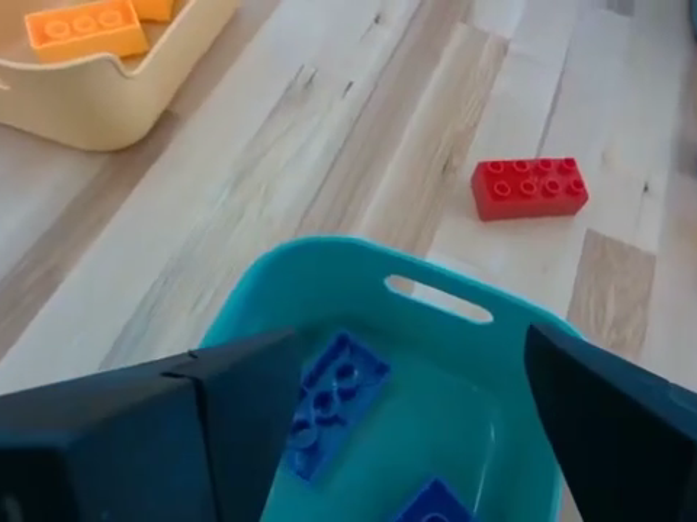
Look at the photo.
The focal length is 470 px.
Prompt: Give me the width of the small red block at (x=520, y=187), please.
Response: Around 34 mm.

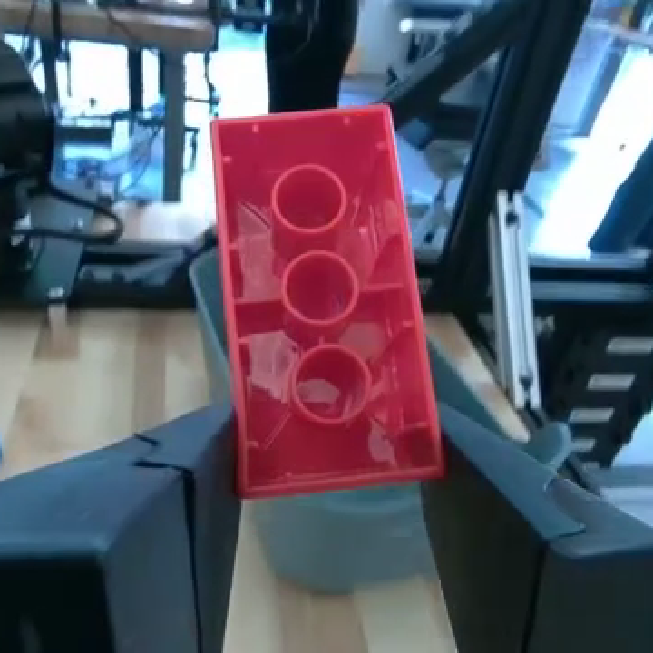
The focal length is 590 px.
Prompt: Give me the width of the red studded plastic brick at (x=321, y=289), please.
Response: Around 31 mm.

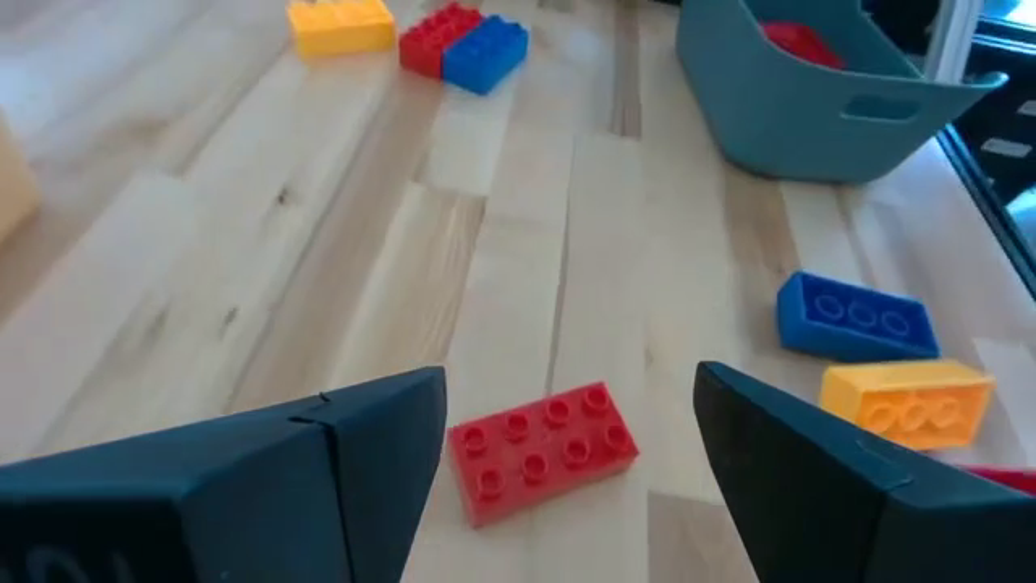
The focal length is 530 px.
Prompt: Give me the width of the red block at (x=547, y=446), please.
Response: Around 32 mm.

